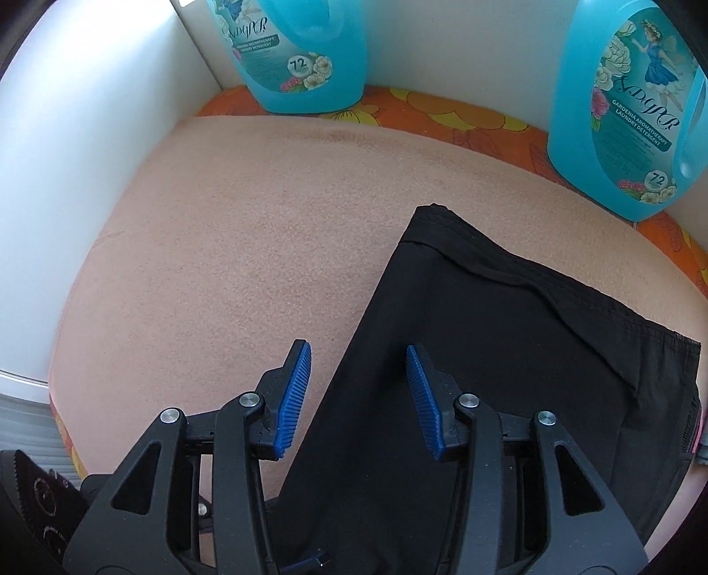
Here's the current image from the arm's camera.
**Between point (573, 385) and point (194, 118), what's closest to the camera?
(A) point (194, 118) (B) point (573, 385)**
B

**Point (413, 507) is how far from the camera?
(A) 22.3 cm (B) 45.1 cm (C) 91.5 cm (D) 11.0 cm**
D

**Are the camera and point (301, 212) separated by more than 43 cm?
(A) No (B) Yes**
A

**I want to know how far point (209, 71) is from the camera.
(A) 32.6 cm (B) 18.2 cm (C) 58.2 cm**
A

